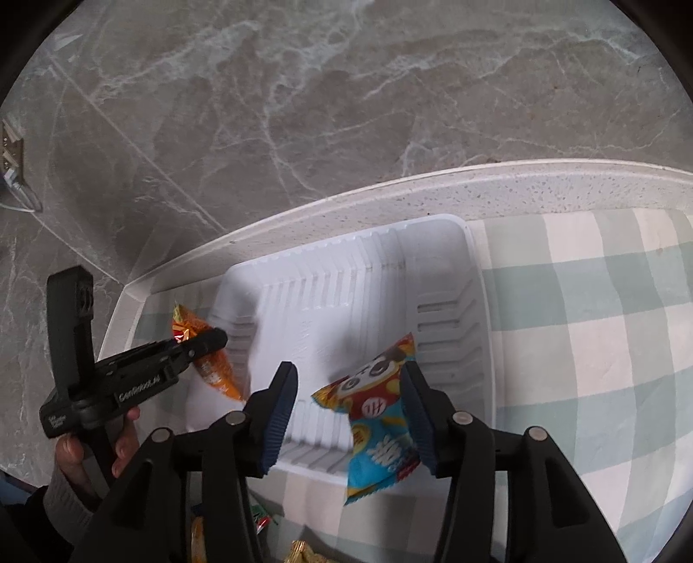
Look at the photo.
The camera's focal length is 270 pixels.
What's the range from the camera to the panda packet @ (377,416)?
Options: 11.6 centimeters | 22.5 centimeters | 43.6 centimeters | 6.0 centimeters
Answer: 11.6 centimeters
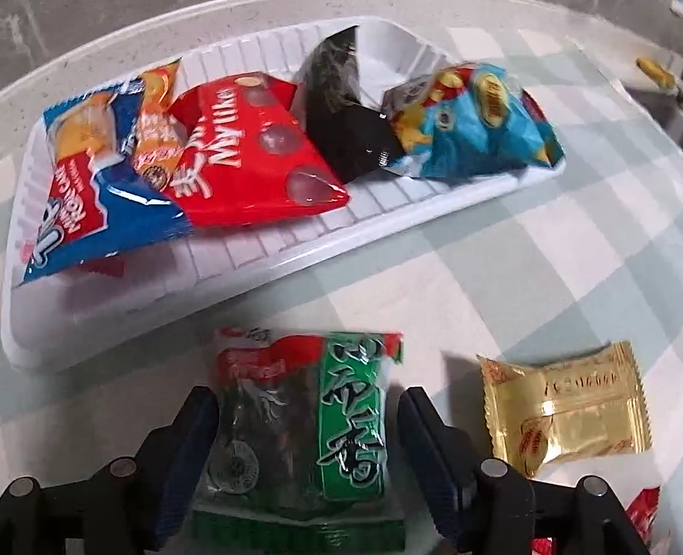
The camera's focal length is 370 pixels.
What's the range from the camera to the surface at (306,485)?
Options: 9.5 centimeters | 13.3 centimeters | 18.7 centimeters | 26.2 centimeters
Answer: 9.5 centimeters
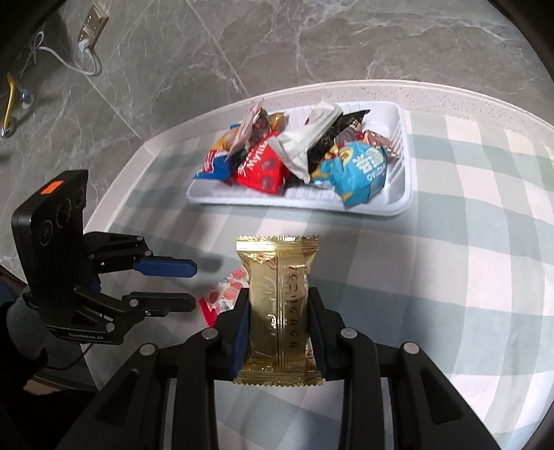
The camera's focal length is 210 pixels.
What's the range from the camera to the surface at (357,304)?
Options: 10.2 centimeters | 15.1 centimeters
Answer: 15.1 centimeters
